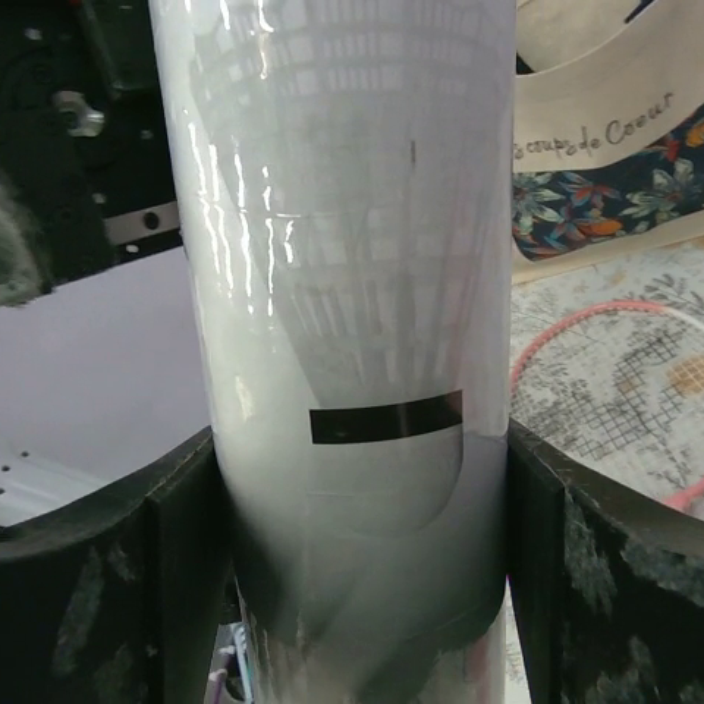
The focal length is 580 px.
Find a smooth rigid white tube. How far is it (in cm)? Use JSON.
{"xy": [341, 128], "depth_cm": 8.3}
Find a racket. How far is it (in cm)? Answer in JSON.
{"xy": [627, 385], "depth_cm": 49.6}
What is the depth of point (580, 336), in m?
0.57
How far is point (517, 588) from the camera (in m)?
0.12
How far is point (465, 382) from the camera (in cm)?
10.0
